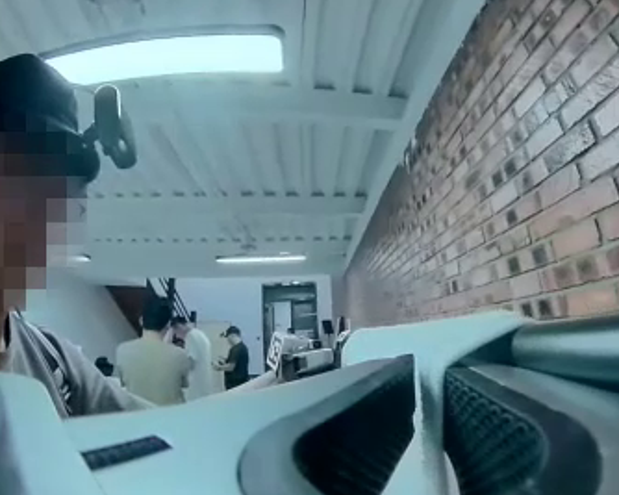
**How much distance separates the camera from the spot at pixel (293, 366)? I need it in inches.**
19.1 in.

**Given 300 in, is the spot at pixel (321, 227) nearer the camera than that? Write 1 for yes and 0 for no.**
1

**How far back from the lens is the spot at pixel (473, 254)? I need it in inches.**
29.9 in.

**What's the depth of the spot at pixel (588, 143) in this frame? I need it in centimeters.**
30.8 cm.

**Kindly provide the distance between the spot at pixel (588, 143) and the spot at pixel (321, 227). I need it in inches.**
138.7 in.

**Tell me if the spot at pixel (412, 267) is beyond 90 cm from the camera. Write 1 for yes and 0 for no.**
1

